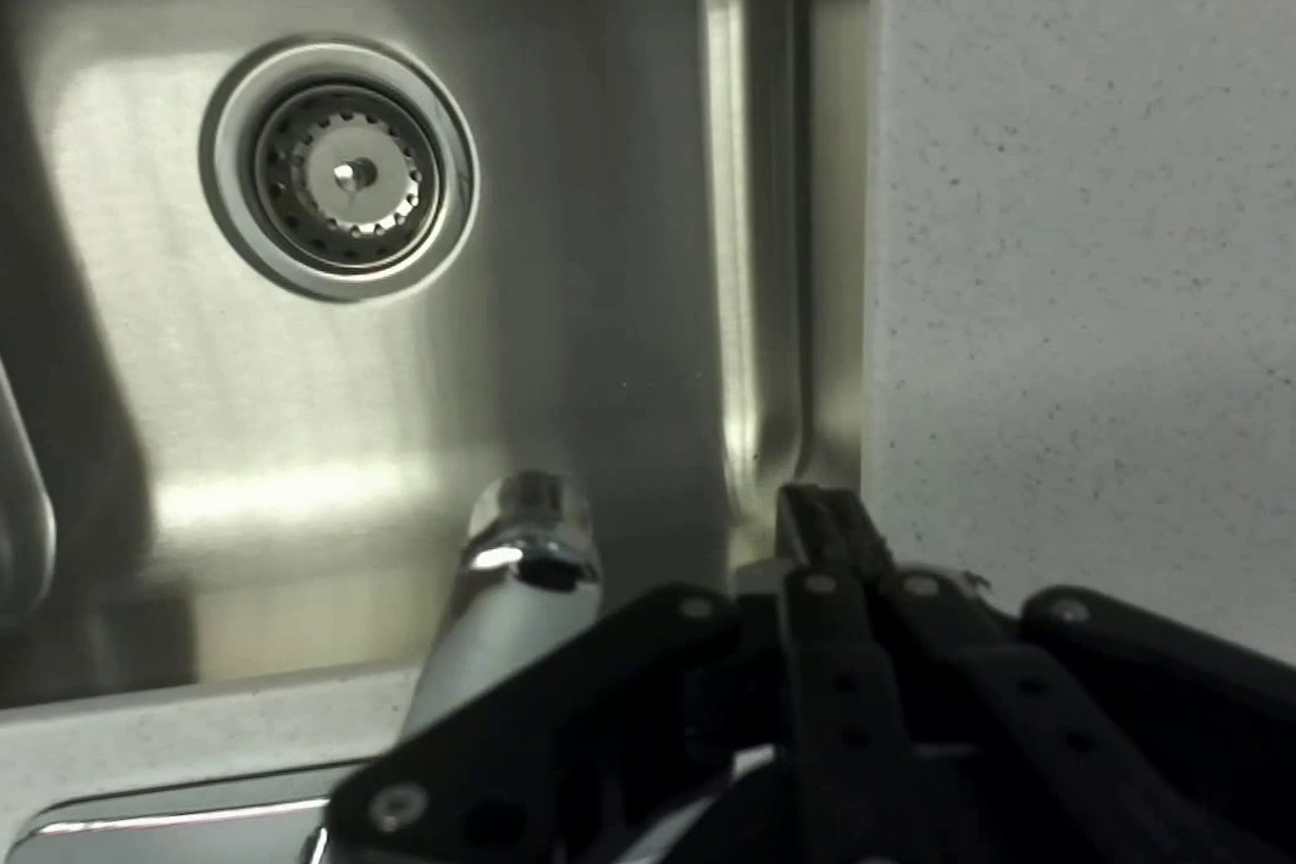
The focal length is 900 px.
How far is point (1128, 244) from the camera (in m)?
0.304
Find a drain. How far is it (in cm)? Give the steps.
Pixel: (333, 149)
Edge pixels: (203, 170), (471, 170)
Apparent size = 471 − 203 = 268 px
Real size ≈ 11.9 cm
Distance = focal length × real size / apparent size = 900 × 11.9 / 268 = 40.0 cm
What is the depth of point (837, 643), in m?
0.107
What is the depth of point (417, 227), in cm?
42.9
